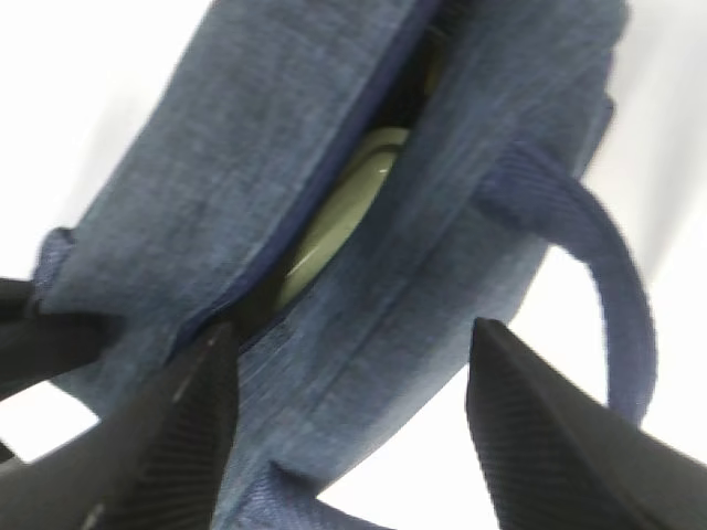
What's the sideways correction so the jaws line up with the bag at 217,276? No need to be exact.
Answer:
left by 4 cm
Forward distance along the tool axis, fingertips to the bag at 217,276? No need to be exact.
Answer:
5 cm
